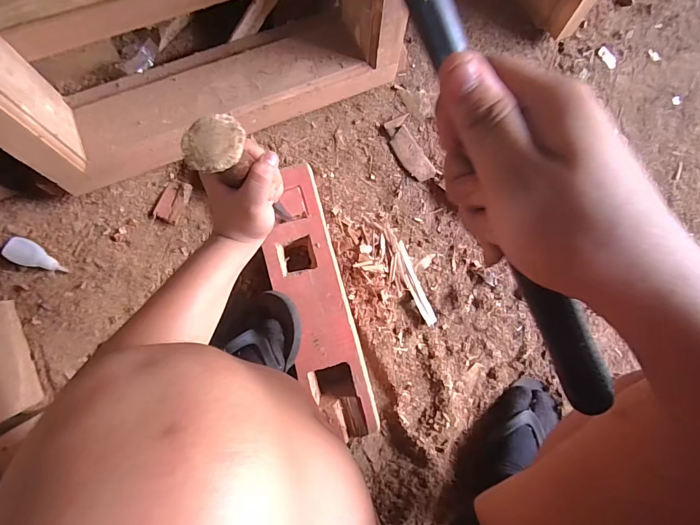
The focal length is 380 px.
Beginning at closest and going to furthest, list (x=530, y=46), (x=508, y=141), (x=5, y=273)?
(x=508, y=141)
(x=5, y=273)
(x=530, y=46)

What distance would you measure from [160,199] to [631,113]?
0.805 meters

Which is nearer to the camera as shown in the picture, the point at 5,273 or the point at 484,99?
the point at 484,99

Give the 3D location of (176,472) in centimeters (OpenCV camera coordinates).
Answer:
(-5.6, 6.7, 12.2)

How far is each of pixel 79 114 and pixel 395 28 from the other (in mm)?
423

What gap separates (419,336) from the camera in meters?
0.624

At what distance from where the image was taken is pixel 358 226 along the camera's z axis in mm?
602

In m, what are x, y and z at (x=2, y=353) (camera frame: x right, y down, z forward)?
(-0.437, 0.115, 0.480)

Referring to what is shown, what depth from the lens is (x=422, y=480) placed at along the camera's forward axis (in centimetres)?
59.3

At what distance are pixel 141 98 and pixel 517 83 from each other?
0.515 metres

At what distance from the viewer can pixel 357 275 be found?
588mm

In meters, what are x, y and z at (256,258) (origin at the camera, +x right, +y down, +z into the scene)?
(-0.142, -0.005, 0.577)

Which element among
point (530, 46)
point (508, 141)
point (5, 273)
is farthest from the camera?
point (530, 46)

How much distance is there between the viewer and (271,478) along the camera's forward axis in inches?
5.40

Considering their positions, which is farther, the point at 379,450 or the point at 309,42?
the point at 379,450

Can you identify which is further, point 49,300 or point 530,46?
point 530,46

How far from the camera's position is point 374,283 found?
1.938 ft

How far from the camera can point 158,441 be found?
130mm

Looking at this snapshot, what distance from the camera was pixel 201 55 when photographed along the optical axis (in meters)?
0.538

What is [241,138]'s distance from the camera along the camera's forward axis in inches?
11.26

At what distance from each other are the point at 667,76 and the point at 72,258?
103.4cm

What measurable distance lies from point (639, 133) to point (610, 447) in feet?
2.028

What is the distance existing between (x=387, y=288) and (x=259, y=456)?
0.472 metres
